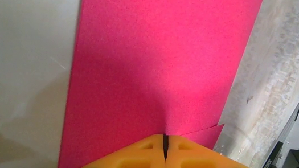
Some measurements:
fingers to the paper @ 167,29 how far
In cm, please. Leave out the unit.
5.0
